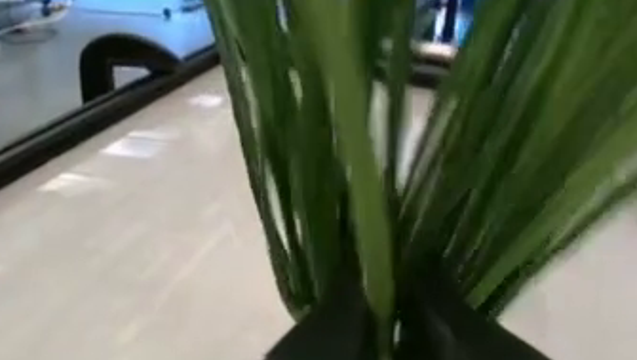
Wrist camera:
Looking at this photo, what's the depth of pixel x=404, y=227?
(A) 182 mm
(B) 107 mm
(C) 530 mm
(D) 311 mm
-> B
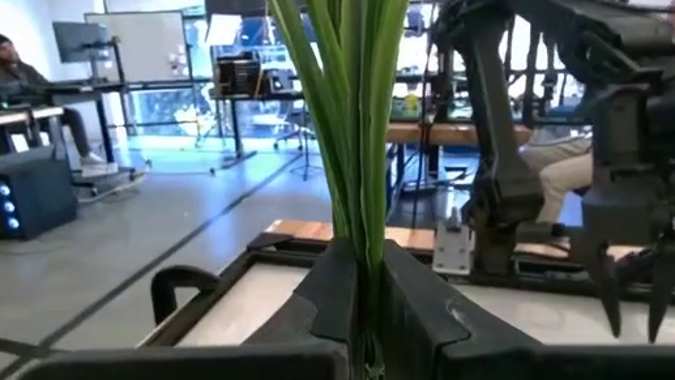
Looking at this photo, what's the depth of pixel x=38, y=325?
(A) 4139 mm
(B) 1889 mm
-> B
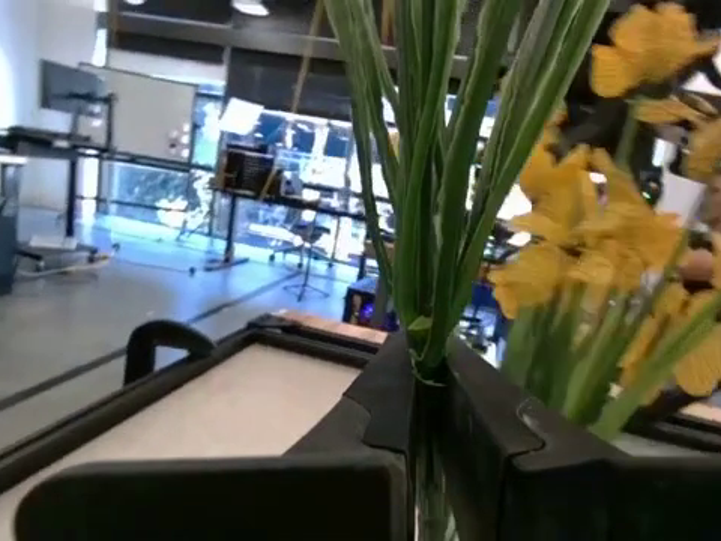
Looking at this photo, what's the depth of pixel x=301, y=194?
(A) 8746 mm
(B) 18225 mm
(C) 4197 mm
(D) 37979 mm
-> C
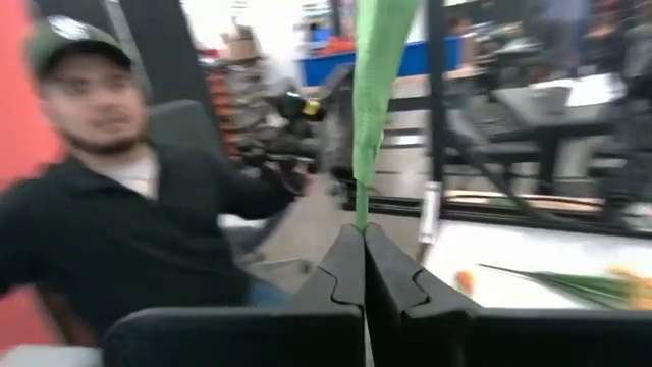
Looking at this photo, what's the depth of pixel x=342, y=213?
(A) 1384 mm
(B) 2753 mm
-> B
